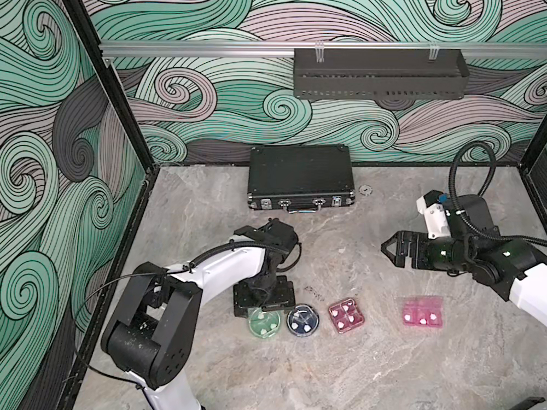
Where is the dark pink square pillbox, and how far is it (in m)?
(345, 315), 0.908 m
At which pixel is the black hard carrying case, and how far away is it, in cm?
(308, 180), 113.1 cm
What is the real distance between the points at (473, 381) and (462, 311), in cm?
15.3
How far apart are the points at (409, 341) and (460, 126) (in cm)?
65.1
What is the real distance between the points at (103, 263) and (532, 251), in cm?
98.7
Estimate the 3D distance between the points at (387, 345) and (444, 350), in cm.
12.5
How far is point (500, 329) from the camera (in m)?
0.90
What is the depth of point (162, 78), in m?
1.06
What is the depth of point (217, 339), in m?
0.89
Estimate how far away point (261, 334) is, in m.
0.88
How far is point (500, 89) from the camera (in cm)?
108.0
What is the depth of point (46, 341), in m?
0.82
